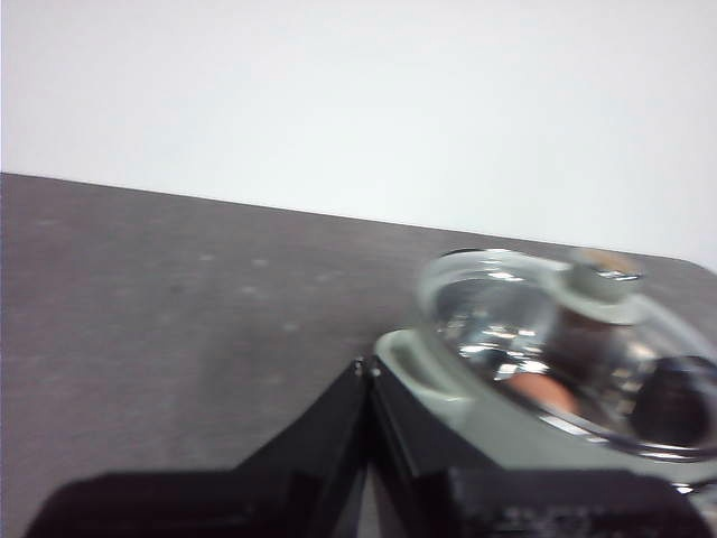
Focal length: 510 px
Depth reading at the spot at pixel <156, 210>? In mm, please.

It's about 705 mm away.

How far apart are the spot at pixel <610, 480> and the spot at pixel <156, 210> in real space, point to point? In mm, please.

It comes to 731 mm.

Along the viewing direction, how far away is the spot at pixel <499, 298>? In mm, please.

Estimated at 456 mm.

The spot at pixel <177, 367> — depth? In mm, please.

Around 436 mm.

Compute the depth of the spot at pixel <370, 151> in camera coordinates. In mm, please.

823 mm from the camera.

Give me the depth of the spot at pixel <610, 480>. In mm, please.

Roughly 56 mm from the viewpoint.

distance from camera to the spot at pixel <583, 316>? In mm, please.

338 mm or so.

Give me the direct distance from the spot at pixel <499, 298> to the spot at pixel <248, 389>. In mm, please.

My estimate is 233 mm.

